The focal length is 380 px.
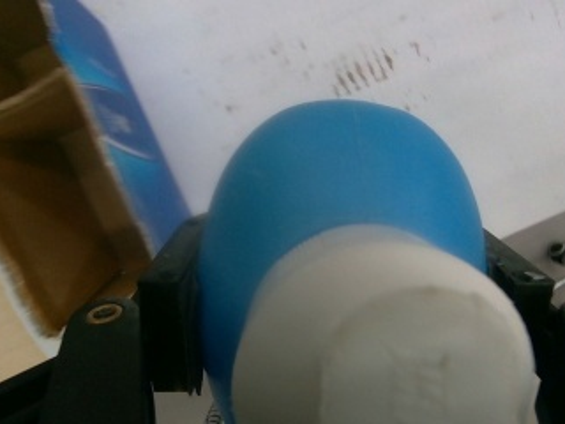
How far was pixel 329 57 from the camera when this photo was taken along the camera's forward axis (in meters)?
0.410

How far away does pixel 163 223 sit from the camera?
30.8 centimetres

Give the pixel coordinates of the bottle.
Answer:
[338, 177]

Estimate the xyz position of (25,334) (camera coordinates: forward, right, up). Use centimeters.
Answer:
(44.9, -30.0, -14.4)

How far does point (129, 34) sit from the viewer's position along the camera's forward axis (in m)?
0.395

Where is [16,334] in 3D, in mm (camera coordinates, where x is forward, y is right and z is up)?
(448, -310, -143)

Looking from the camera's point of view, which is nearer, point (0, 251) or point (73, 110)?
point (0, 251)

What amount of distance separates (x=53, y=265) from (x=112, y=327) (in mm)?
286

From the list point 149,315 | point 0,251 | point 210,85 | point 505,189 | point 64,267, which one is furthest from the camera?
point 505,189

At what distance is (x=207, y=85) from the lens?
40.6 centimetres

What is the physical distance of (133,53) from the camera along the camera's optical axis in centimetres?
39.8

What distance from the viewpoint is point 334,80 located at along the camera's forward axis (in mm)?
413

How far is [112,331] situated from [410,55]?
0.432 meters

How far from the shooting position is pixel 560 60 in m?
0.425

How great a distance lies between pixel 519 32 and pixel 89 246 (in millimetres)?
510

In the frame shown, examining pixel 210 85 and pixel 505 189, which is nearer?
pixel 210 85

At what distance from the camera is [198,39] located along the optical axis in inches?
15.75

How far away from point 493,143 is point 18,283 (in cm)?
47.2
